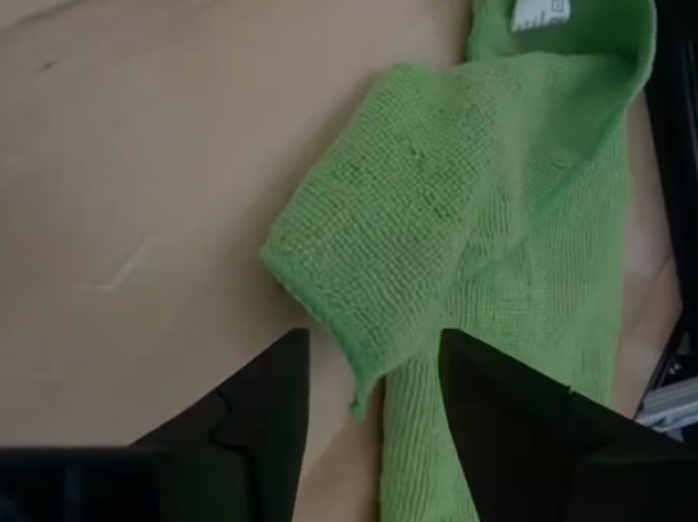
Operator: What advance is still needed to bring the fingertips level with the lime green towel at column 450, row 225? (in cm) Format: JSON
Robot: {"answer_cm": 3.8}
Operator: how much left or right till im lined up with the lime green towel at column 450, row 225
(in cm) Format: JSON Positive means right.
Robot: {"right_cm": 2.2}
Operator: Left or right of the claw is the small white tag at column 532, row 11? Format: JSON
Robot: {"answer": "right"}
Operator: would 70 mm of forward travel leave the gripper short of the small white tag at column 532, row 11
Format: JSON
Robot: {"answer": true}
